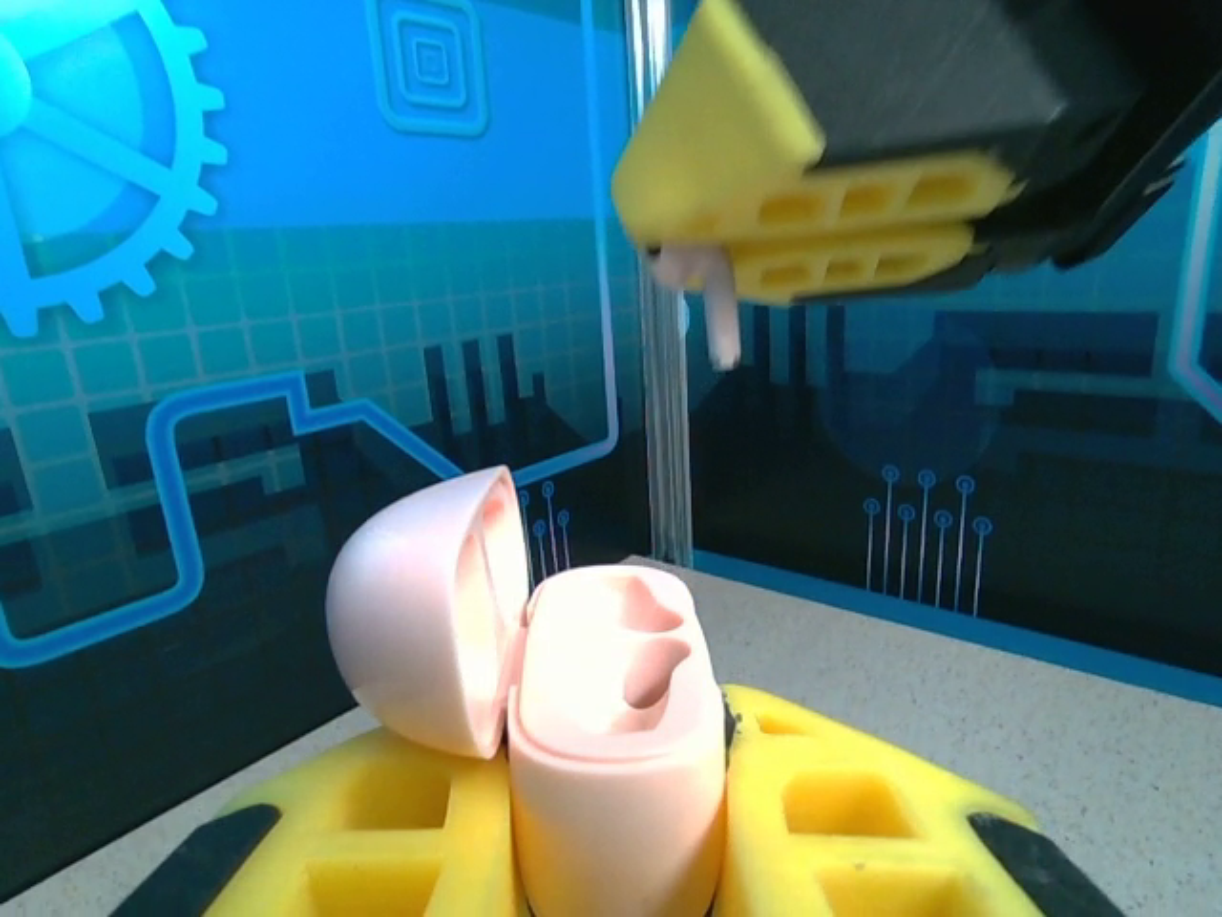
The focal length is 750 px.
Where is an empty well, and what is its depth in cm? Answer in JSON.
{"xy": [650, 665], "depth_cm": 7.5}
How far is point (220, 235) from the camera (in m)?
0.524
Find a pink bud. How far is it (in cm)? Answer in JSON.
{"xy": [716, 306], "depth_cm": 14.2}
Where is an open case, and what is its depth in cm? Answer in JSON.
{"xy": [611, 717], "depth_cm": 6.8}
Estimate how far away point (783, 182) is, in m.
0.113
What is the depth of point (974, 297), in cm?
66.9
